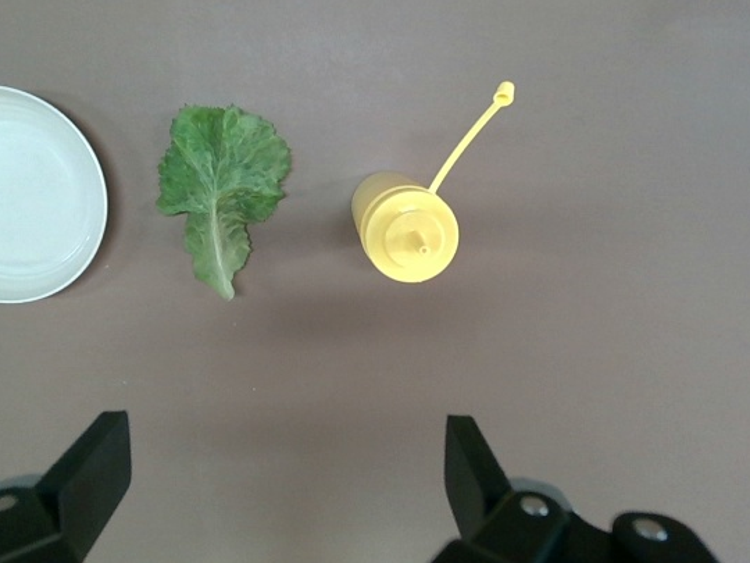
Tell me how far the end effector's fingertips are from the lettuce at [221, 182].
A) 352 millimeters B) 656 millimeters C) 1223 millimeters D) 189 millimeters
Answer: A)
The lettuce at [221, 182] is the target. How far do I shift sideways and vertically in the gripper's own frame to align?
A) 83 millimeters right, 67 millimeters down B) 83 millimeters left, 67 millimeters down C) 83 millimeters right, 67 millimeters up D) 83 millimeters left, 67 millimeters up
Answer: D)
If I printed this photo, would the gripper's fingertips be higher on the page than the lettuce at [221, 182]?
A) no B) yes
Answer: A)
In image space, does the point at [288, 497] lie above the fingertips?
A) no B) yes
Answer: A)
